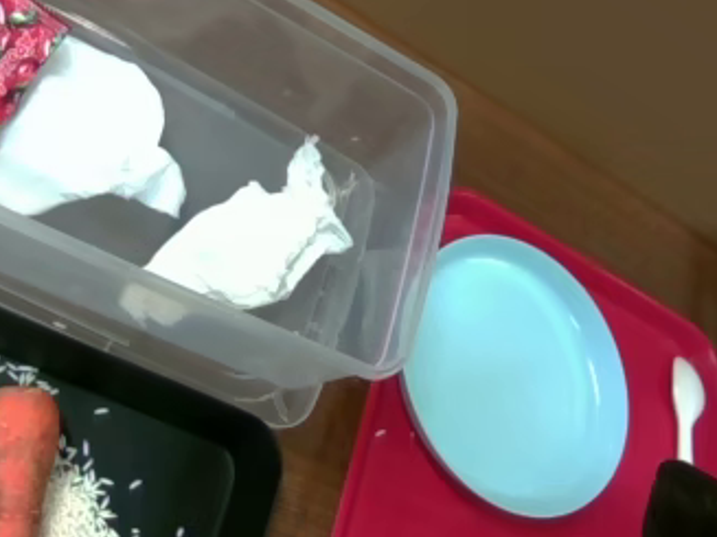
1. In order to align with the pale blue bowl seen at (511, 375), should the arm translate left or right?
Right.
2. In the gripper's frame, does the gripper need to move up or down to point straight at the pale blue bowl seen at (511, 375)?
Down.
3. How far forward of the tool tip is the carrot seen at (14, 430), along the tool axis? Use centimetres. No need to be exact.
Approx. 17 cm.
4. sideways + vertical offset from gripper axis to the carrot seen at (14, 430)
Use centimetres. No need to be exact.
12 cm to the left / 13 cm down.
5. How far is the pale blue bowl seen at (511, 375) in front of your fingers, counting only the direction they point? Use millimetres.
Approx. 320 mm.
